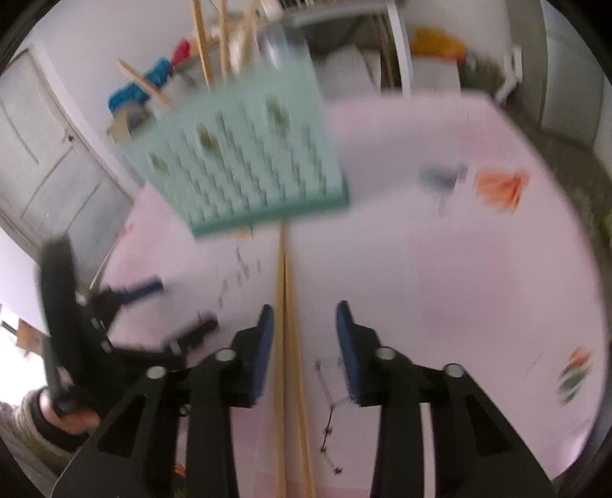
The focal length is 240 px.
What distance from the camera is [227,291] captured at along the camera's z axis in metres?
0.21

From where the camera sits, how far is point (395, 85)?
1.09m

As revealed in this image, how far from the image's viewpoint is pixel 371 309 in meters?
0.16

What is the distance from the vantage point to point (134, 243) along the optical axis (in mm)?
322

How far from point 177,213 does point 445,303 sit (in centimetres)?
26.8

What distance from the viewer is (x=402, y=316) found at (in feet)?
0.49

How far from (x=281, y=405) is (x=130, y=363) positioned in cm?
10.9

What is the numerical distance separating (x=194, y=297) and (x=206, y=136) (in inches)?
5.97

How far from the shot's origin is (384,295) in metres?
0.16

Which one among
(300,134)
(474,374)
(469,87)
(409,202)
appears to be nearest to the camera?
(474,374)

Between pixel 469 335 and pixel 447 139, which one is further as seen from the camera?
pixel 447 139

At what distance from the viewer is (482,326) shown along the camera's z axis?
4.87 inches

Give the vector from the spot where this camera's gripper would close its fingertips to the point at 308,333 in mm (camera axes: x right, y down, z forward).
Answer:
(3, 21, 35)

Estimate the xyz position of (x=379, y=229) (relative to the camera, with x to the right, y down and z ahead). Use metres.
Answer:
(0.067, -0.020, 0.196)

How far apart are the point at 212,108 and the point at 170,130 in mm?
43

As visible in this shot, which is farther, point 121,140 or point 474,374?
point 121,140

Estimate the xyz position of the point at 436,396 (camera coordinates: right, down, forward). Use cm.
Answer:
(4.8, 5.1, 6.2)

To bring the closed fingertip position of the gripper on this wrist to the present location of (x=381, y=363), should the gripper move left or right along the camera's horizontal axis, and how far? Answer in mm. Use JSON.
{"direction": "right", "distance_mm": 26}

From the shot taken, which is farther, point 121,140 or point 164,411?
point 121,140

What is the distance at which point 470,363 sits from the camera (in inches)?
4.47

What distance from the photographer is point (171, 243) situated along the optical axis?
282 millimetres

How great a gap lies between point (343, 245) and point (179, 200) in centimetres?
16.9

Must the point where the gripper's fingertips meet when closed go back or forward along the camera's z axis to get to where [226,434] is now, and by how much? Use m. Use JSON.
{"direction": "back", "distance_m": 0.084}

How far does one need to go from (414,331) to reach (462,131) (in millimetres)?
288

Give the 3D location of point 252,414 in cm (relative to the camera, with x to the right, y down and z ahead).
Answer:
(-3.6, 11.6, 13.8)

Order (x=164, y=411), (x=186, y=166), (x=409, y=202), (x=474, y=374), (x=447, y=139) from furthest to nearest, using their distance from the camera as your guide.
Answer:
(x=447, y=139) → (x=409, y=202) → (x=186, y=166) → (x=474, y=374) → (x=164, y=411)

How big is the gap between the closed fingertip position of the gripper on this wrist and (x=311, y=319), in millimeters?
43
